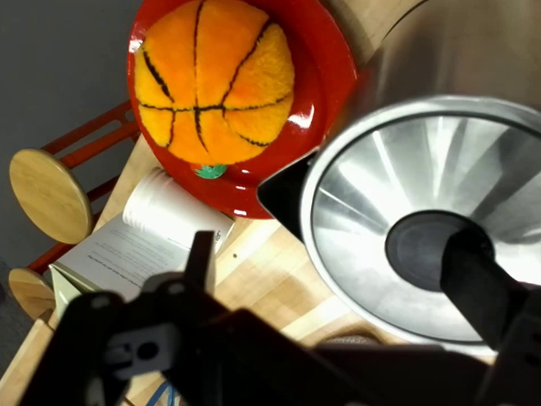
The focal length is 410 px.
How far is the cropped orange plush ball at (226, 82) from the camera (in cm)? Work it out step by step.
Actual size ≈ 13.2 cm
Opposite edges: (134, 82), (293, 82)
Apparent size = 293 − 134 = 159 px
Distance = focal length × actual size / apparent size = 410 × 13.2 / 159 = 34.0 cm
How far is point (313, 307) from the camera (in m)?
0.533
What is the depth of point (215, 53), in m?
0.314
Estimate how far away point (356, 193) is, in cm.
17.6
